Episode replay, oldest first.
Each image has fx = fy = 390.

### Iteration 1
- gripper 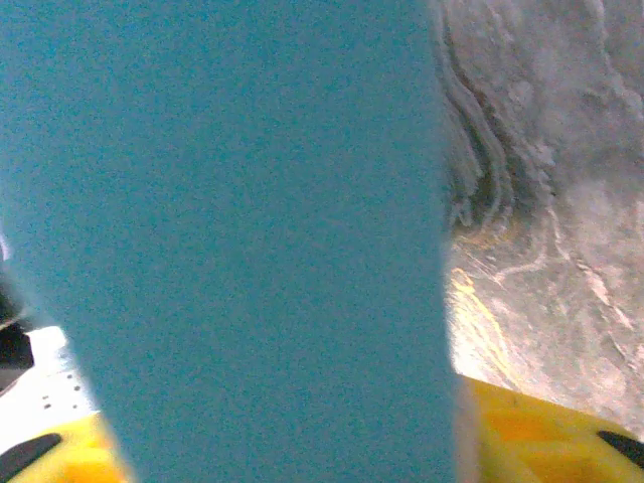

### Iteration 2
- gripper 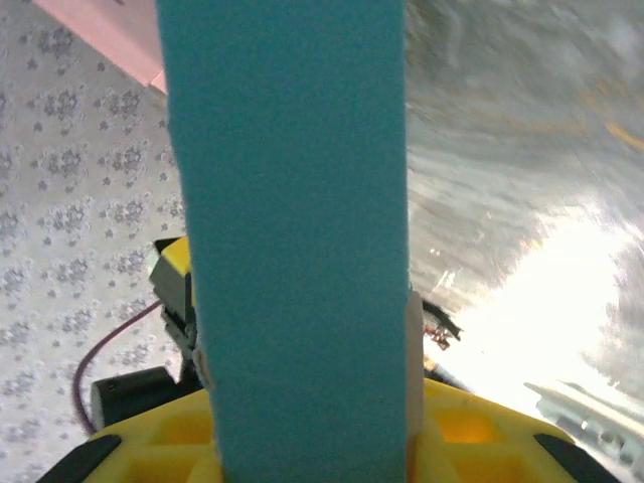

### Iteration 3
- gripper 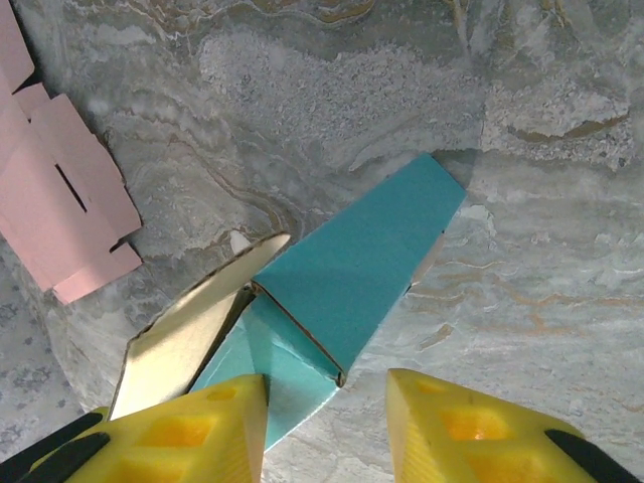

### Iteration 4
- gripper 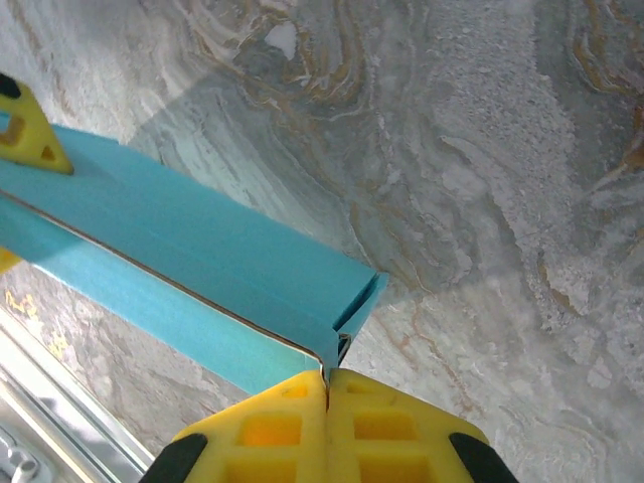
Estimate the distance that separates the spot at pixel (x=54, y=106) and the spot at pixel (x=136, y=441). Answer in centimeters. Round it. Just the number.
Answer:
25
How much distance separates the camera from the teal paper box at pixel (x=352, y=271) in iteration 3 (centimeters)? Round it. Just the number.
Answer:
11
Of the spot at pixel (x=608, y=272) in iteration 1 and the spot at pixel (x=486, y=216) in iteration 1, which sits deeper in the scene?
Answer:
spot at pixel (x=486, y=216) in iteration 1
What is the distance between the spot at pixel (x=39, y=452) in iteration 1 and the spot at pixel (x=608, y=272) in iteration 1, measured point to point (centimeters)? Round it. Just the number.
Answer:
11
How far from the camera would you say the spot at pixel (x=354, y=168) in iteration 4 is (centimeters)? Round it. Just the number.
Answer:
23
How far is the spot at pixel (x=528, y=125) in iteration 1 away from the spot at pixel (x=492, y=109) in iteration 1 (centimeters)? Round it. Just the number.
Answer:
1
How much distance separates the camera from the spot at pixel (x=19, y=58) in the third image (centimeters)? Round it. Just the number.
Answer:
35
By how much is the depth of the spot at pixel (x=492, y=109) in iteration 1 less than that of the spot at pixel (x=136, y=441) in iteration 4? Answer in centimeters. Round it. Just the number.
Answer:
19
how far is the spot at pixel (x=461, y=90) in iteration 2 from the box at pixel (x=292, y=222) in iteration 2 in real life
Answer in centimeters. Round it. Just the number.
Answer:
11
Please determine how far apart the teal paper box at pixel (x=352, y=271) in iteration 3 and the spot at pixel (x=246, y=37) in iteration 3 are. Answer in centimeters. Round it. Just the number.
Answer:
18
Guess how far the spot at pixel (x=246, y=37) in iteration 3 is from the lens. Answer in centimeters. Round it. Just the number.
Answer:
22
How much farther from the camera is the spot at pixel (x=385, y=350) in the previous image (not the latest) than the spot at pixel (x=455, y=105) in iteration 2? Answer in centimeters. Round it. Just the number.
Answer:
9
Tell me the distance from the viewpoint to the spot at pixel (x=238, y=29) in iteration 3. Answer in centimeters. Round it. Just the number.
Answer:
22
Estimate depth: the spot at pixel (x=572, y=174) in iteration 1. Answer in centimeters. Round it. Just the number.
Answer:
9
